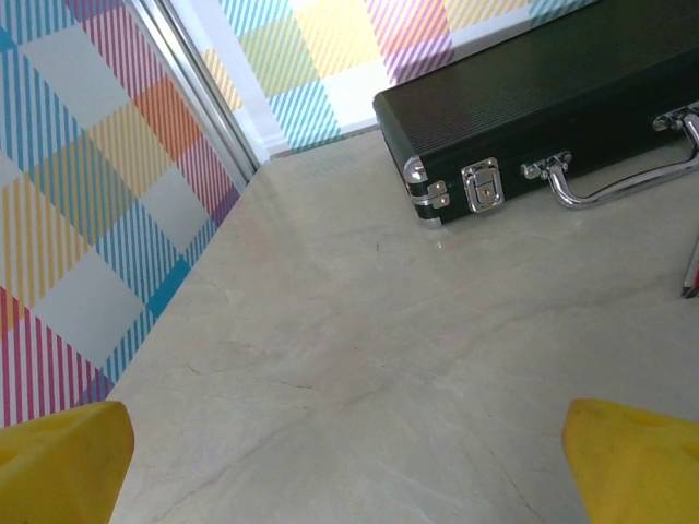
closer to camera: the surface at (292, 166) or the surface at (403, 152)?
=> The surface at (403, 152)
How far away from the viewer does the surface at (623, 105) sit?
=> 29.8 centimetres
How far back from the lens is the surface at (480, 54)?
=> 44.6 centimetres
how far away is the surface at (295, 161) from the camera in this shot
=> 60.1 centimetres
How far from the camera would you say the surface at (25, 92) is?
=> 39.3 centimetres
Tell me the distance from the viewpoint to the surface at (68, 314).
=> 39.7 centimetres
